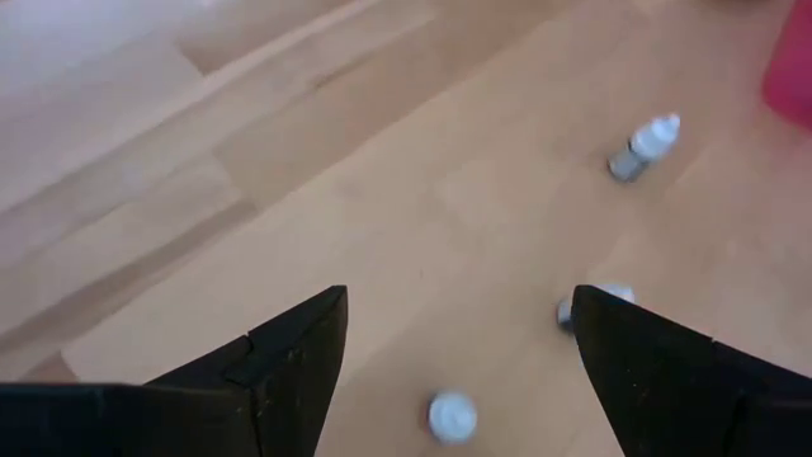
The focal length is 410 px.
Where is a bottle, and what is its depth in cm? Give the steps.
Pixel: (652, 140)
Edges: (634, 134), (659, 159)
Apparent span = √((659 - 634)² + (159 - 134)²) = 35 px
Actual span ≈ 2.0 cm
Distance = focal length · actual span / apparent span = 410 · 2.0 / 35 = 23.4 cm
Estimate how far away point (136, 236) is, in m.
0.204
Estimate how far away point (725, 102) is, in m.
0.310
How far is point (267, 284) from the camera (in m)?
0.205
